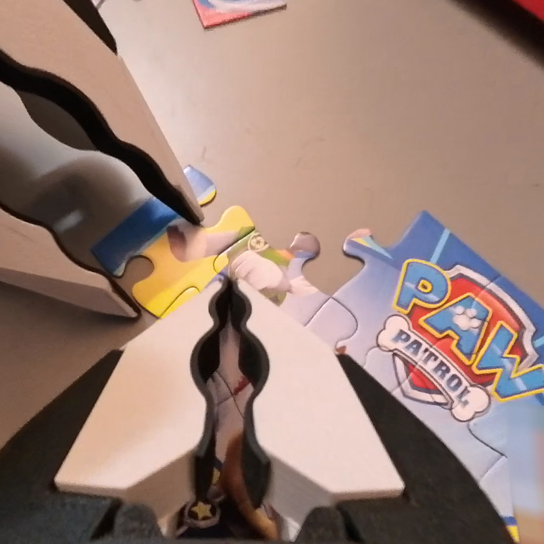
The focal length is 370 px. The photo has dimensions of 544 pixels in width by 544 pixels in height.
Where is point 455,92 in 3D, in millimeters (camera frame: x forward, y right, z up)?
(200, 85, 83)

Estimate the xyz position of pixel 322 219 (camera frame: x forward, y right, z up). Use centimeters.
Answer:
(17.4, 2.1, 2.2)

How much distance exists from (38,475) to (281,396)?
0.049 m

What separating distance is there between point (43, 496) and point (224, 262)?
11.6 cm

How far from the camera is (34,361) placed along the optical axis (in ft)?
0.462

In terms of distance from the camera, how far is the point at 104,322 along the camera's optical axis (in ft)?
0.489

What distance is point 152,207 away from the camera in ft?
0.550

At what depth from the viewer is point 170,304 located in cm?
15.4

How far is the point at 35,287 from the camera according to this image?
0.375 feet

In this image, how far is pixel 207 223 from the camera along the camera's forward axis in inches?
6.61

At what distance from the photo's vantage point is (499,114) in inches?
7.78

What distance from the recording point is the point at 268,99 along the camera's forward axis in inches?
7.53

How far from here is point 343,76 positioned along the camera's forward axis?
199 millimetres

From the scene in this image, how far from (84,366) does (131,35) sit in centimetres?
16.8

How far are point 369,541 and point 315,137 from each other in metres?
0.168

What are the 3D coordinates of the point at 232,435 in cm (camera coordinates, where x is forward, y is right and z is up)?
(13.8, -1.6, -6.4)
